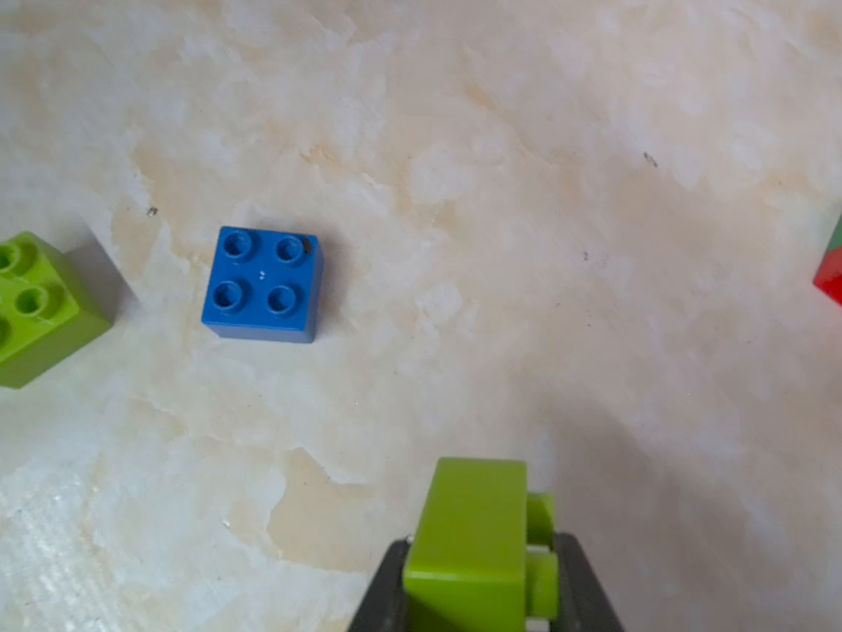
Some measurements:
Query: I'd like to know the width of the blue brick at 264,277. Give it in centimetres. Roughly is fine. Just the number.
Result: 3
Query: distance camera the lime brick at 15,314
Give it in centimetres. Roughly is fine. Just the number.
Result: 15
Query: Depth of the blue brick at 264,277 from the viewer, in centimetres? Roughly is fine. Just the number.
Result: 16
